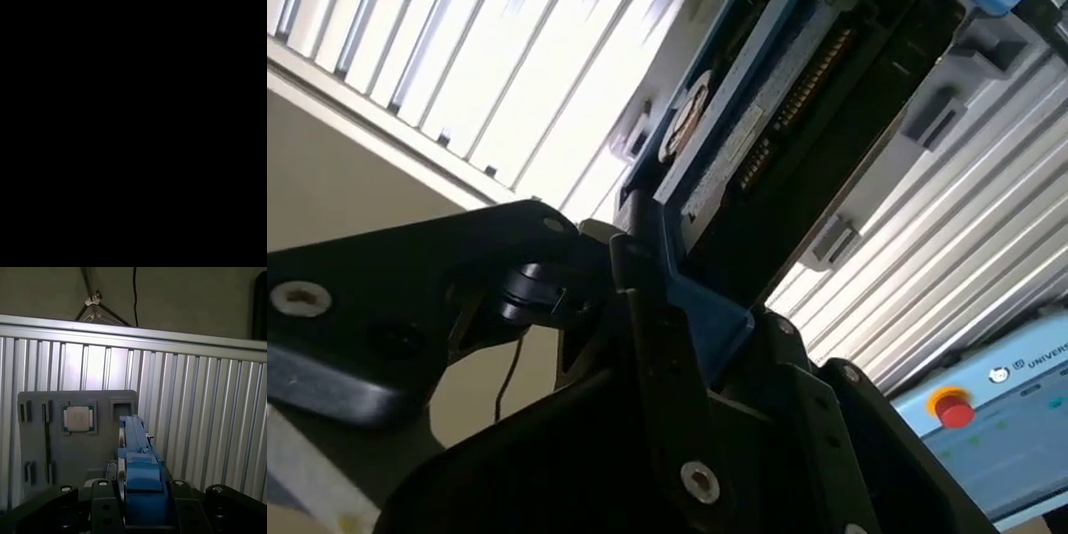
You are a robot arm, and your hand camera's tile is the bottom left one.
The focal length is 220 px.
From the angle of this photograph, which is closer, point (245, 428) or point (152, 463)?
point (152, 463)

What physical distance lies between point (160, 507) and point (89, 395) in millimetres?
286

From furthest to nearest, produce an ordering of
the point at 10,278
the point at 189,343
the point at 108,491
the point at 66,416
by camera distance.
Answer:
1. the point at 10,278
2. the point at 189,343
3. the point at 66,416
4. the point at 108,491

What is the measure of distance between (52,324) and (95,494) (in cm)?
33.5

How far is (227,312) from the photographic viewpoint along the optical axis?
3.949ft

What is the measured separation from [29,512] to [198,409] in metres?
0.362

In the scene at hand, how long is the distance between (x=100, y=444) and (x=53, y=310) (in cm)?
94.5

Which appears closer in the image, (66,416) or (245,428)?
(66,416)

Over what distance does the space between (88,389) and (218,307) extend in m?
1.084

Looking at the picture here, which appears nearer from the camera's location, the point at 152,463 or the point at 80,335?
the point at 152,463

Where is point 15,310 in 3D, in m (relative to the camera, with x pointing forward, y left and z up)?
(1.063, 0.590, 0.454)

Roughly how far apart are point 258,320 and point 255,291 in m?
0.160

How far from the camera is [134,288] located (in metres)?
1.129

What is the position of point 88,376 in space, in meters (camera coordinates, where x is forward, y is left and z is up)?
(0.379, 0.079, 0.042)

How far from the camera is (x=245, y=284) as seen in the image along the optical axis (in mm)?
1216

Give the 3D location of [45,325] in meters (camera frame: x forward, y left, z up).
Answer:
(0.360, 0.148, 0.127)

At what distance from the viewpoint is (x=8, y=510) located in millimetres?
387

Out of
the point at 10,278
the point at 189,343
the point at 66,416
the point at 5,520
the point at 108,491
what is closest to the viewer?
the point at 5,520

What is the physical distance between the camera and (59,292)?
1.082 m

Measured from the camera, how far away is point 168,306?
45.79 inches

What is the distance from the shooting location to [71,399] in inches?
14.56

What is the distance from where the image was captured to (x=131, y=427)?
0.670 feet

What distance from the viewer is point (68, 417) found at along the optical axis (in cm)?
36.1
